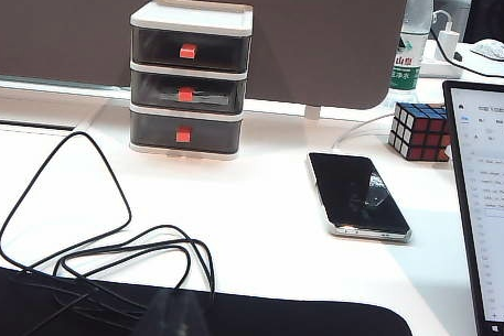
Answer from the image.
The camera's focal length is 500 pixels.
<question>For alignment with the phone at (358,197), what lateral step should the arm take? (in centimeters) A rough figure will do.</question>
<answer>right: 14</answer>
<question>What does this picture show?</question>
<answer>It shows a white desk with a small drawer unit, a phone, a puzzle cube, a water bottle, a black cable and part of a screen.</answer>
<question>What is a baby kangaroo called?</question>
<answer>A joey</answer>
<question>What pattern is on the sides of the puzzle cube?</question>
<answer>A grid of coloured squares</answer>
<question>How far in the gripper's pointing direction does the phone at (358,197) lie beyond the fingertips? (in centimeters) A rough figure will do.</question>
<answer>33</answer>
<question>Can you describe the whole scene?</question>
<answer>A white desk stands against a dark grey-brown panel, with a small three-drawer organiser near the back and a phone lying to its right. A puzzle cube and a plastic bottle are near the right side, beside part of a screen. A thin black cable lies in loose loops on the left, partly over a black mat.</answer>
